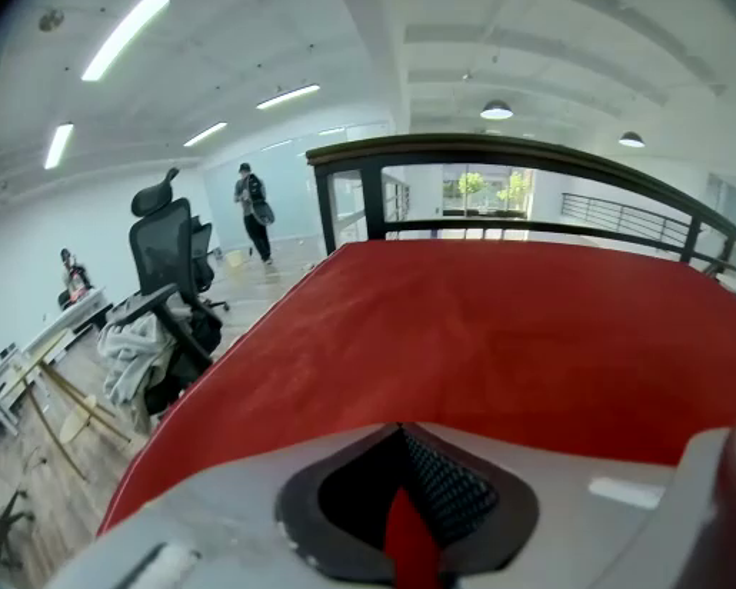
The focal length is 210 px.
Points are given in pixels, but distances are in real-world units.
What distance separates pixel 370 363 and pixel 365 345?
25mm

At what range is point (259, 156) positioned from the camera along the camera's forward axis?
191.52 inches

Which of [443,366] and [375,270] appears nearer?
[443,366]

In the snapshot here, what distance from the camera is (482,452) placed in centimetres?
6.4

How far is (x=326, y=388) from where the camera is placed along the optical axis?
0.158 m

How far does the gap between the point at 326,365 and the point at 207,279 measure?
2.593m

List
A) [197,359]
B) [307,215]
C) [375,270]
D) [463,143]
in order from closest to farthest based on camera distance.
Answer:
[375,270], [463,143], [197,359], [307,215]

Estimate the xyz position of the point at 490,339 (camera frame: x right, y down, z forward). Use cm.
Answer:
(11.3, 4.0, 17.7)

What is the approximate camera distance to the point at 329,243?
0.710m

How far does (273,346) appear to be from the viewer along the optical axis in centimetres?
21.2

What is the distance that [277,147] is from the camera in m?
4.744

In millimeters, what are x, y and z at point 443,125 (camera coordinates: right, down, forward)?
(2020, -4941, 5223)

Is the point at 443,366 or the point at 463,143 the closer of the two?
the point at 443,366

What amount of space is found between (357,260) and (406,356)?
0.275 meters

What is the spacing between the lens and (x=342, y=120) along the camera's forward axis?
14.118ft

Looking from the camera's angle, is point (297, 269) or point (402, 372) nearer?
point (402, 372)

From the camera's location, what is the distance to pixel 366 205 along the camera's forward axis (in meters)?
0.629

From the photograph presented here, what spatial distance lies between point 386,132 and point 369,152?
4.974 m

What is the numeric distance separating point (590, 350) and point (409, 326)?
7.14 inches

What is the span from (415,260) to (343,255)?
0.526ft

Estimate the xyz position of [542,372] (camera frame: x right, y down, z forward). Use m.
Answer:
(0.137, 0.060, 0.132)

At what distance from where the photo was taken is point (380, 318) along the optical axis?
0.234 metres

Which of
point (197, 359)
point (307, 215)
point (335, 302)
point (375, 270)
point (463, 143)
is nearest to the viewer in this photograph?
point (335, 302)
